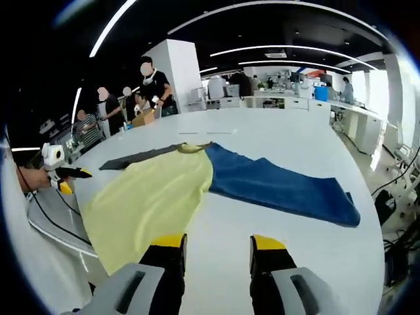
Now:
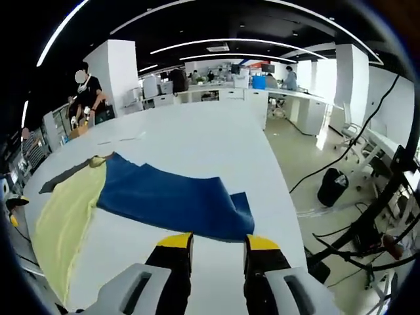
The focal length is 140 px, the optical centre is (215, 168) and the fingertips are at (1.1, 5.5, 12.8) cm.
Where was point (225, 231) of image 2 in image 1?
[344, 218]
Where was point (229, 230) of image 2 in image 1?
[347, 217]
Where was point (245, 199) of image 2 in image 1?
[350, 197]
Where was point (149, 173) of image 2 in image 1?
[266, 166]
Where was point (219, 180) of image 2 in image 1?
[335, 180]
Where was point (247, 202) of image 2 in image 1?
[352, 200]
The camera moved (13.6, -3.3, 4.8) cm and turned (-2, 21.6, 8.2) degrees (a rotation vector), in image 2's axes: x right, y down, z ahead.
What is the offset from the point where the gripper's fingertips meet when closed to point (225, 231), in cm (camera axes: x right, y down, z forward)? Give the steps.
Match in image 1: (344, 218)
Lens distortion: too large to triangulate
Estimated depth ≈ 16.4 cm
Right of the camera ≈ 1.3 cm
Down from the camera ≈ 8.0 cm
From the fingertips = (right, down, depth) − fingertips = (1.3, 8.0, 16.4) − (1.1, 5.5, 12.8) = (0.2, 2.5, 3.6) cm
Between the fingers? no
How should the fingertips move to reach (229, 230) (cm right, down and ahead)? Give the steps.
Match in image 1: (347, 217)
Lens distortion: too large to triangulate
Estimated depth ≈ 16.4 cm
Right of the camera ≈ 1.8 cm
Down from the camera ≈ 7.7 cm
From the fingertips = (right, down, depth) − fingertips = (1.8, 7.7, 16.4) − (1.1, 5.5, 12.8) = (0.7, 2.2, 3.6) cm
Between the fingers? no
